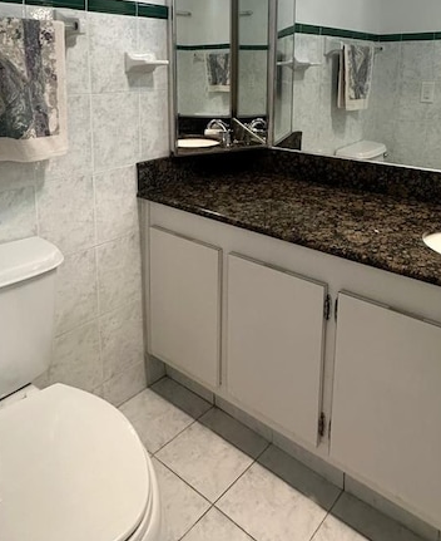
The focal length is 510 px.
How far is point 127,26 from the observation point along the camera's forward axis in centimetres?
163

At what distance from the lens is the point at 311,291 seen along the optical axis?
56.0 inches

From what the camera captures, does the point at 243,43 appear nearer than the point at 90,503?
No

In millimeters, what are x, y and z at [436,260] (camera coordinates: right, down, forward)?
(519, -27, 1216)

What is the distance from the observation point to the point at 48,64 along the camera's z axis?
1.36 metres

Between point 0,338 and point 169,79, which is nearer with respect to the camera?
point 0,338

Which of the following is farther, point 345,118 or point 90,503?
point 345,118

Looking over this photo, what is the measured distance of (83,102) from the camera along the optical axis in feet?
5.19

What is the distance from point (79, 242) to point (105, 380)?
566mm

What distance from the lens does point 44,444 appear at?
115cm

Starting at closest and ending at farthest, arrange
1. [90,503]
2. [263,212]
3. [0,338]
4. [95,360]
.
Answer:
[90,503]
[0,338]
[263,212]
[95,360]

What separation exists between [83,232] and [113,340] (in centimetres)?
46

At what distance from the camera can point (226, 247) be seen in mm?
1637

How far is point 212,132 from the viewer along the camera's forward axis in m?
1.97

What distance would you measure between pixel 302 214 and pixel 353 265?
1.06 ft

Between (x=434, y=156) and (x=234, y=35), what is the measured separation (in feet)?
2.91

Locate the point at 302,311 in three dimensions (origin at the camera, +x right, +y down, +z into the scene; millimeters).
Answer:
(235, 114, 1462)

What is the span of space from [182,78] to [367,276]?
3.44 feet

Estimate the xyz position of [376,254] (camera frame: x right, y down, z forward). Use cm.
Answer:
(39, -4, 126)

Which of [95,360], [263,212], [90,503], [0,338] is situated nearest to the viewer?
[90,503]

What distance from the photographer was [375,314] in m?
1.29

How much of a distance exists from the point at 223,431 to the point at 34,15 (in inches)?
59.7

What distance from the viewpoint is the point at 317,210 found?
1615 mm
